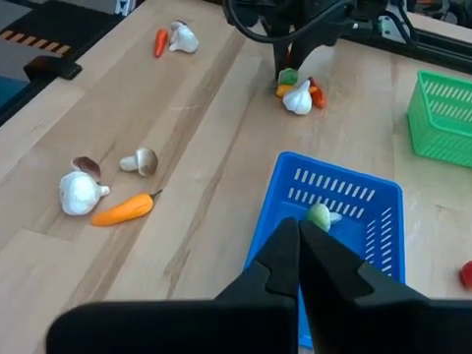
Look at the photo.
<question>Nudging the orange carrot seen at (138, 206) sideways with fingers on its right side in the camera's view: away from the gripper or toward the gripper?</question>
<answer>Away from the gripper.</answer>
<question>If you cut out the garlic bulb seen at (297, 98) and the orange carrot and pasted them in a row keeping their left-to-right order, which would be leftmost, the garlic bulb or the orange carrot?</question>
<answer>The orange carrot.</answer>
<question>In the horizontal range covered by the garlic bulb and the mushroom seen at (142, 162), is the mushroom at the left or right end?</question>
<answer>Left.</answer>
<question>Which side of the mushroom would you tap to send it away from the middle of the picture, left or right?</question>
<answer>Right.</answer>
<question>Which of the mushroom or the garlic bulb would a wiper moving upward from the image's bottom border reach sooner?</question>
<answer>The mushroom.</answer>
